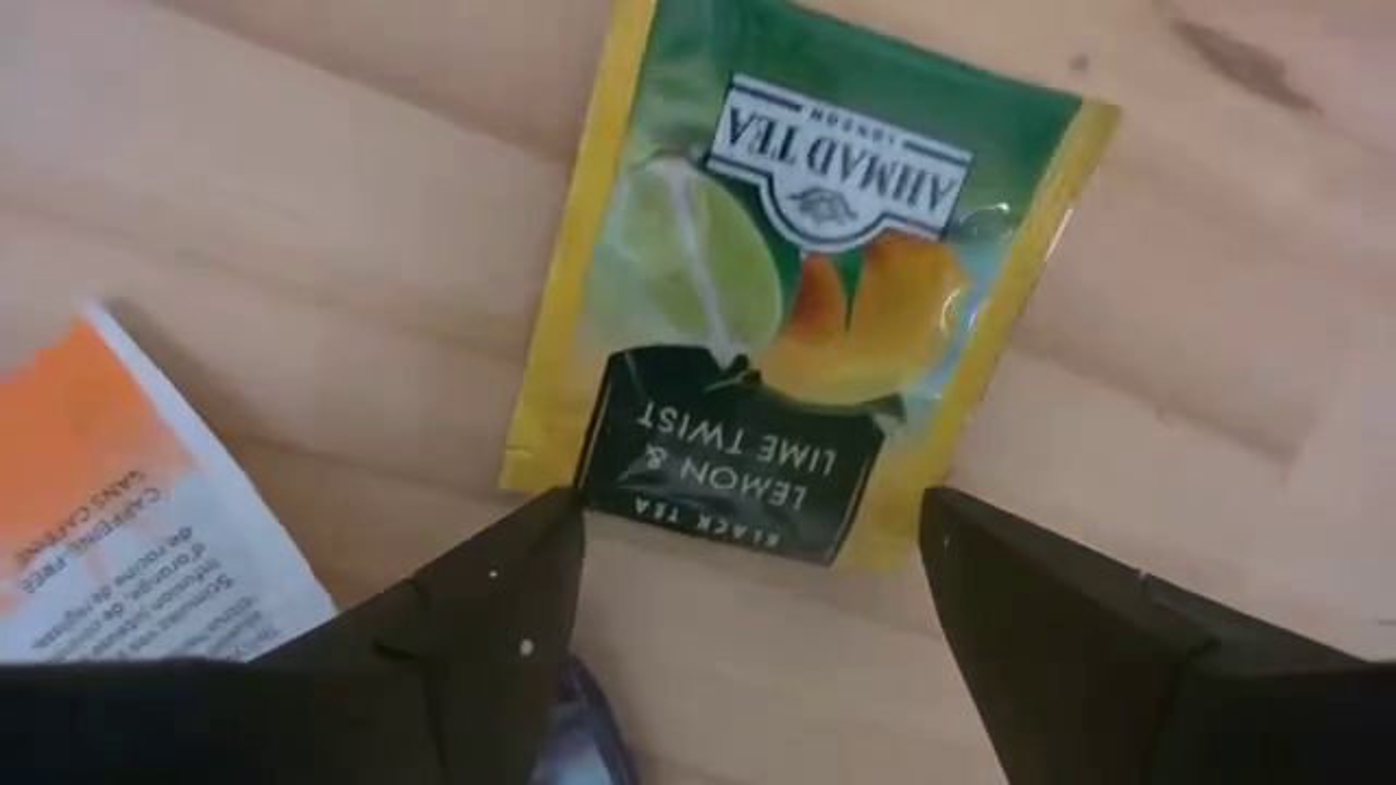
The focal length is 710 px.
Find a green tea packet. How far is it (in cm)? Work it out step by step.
Pixel: (825, 177)
Edges: (562, 223), (1004, 338)
Size in pixels = sqrt((1004 - 562)**2 + (338 - 223)**2) = 457 px
Real size ~ 6.8 cm
Distance = focal length * real size / size in pixels = 710 * 6.8 / 457 = 10.6 cm
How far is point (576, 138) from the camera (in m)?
0.097
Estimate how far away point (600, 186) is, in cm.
9.7
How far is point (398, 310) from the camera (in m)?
0.100
